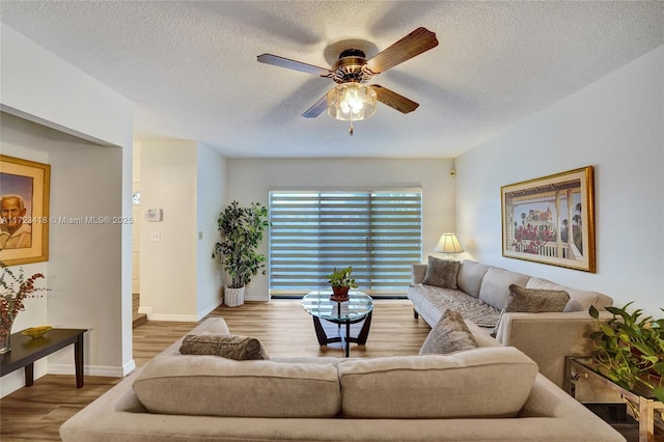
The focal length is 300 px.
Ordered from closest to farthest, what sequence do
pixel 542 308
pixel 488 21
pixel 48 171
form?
pixel 488 21
pixel 542 308
pixel 48 171

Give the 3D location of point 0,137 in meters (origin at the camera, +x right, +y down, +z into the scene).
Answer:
(-2.52, -0.63, 2.26)

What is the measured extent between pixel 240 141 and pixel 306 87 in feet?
6.32

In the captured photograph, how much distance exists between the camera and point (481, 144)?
13.6 ft

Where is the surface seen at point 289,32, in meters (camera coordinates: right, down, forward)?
(-0.24, -1.10, 1.73)

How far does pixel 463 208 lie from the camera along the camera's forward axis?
4.78 meters

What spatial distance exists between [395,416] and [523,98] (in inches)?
111

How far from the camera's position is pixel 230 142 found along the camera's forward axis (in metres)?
4.11

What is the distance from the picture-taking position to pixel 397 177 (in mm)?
5117

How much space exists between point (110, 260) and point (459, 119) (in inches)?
143

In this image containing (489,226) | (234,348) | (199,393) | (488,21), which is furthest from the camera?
(489,226)

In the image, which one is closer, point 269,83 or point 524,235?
point 269,83

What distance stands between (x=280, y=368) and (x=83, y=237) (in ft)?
8.29

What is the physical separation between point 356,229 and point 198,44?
3.78 metres

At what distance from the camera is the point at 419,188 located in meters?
5.09

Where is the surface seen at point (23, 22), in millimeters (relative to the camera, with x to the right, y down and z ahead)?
(-1720, -1107, 1656)

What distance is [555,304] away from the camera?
82.9 inches

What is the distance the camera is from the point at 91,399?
2.28 meters

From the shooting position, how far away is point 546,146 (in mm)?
2887

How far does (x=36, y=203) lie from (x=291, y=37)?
2.54 meters

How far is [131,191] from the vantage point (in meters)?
2.75

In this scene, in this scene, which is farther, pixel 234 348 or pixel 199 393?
pixel 234 348

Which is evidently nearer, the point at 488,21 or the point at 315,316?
the point at 488,21
